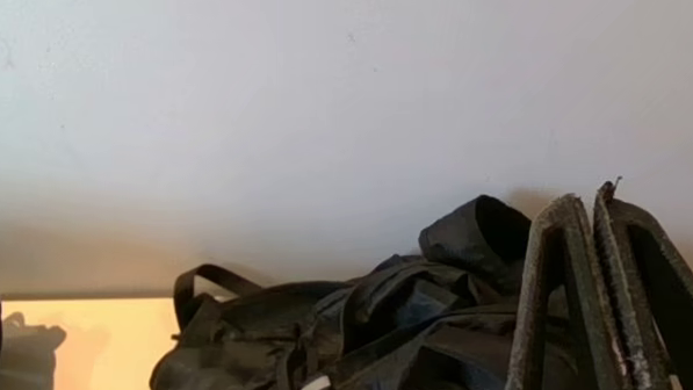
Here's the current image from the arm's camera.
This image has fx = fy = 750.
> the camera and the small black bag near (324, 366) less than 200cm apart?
yes
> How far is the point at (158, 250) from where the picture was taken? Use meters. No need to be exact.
About 0.89m.
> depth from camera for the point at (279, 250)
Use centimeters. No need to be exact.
Looks like 86cm.
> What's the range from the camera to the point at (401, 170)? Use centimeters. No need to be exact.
Approximately 75cm.
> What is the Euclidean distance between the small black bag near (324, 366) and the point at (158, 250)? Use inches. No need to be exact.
Just about 11in.
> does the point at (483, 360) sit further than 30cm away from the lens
yes
